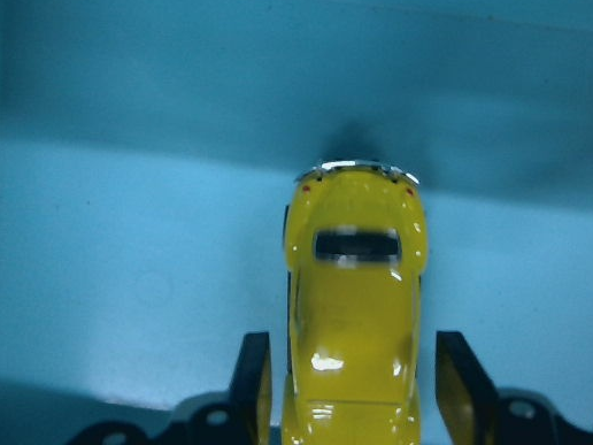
How far away does the car seen at [354, 240] sit from the point where this was shot?
A. 0.316 meters B. 0.156 meters
B
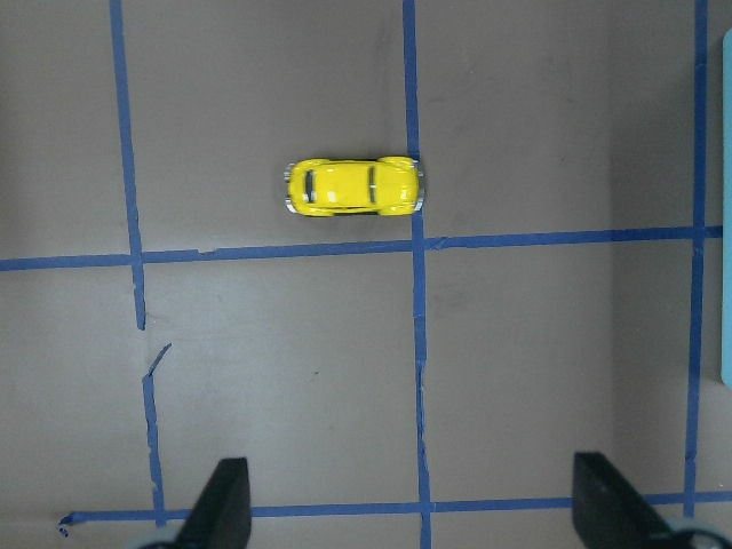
How far away does the car seen at [384, 185] sit from the point where this was shot?
A. 0.428 meters B. 0.130 meters C. 0.236 meters
A
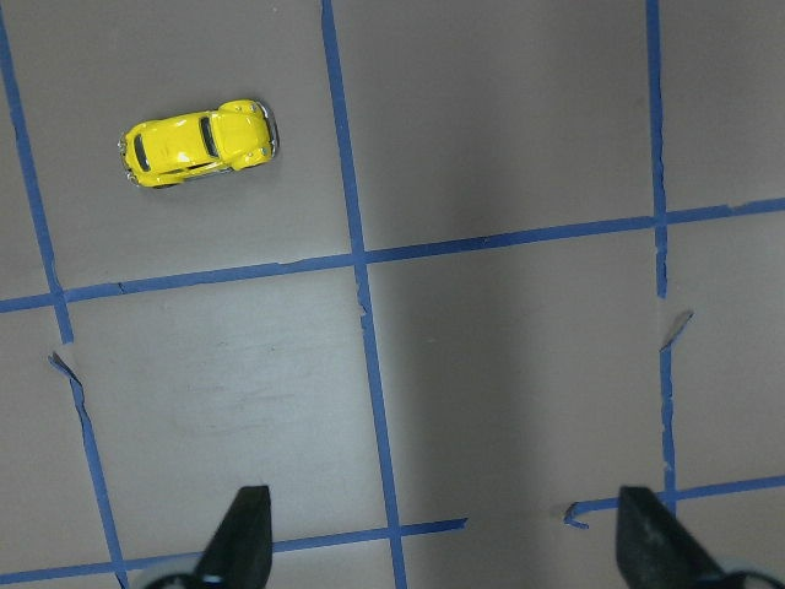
How far away does the car seen at [167, 152] sit from the point where this was shot?
A. 1.548 meters B. 0.405 meters C. 0.792 meters
B
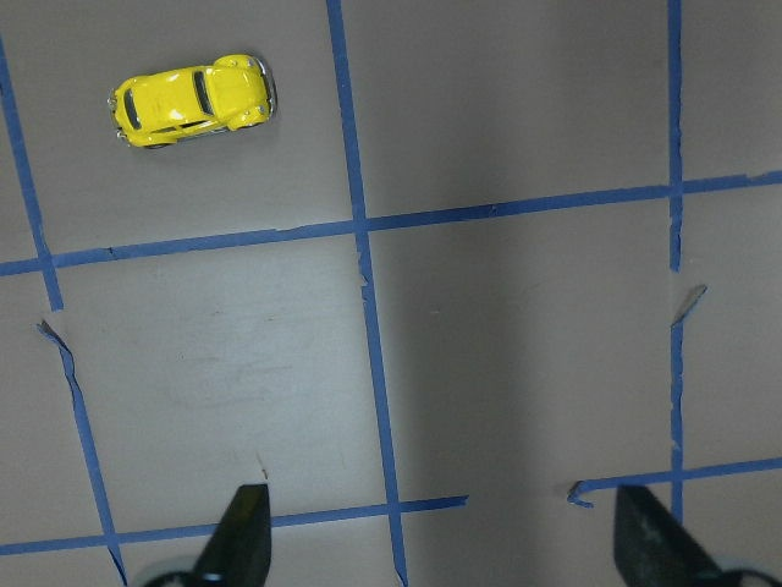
How far away does the car seen at [164, 109] sit from the point where this was shot?
A. 0.383 meters B. 0.794 meters C. 1.644 meters
A
